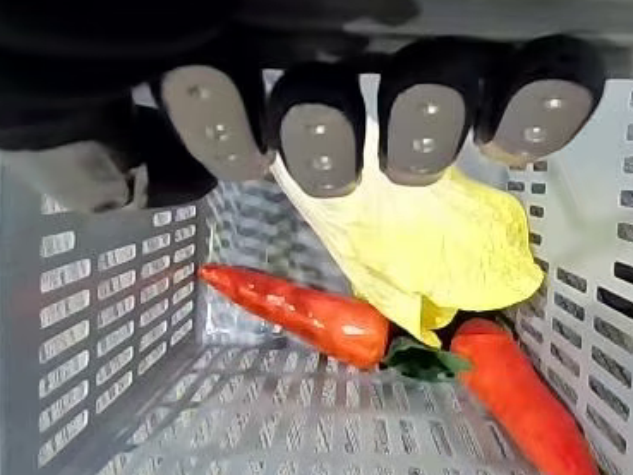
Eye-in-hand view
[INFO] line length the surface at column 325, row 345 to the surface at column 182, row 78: 28.5 cm
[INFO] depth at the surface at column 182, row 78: 7.2 cm
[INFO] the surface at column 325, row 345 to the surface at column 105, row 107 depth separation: 27.0 cm
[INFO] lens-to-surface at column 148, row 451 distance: 25.0 cm
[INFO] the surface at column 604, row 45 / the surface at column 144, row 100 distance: 6.9 cm
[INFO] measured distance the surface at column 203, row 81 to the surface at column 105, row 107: 1.4 cm
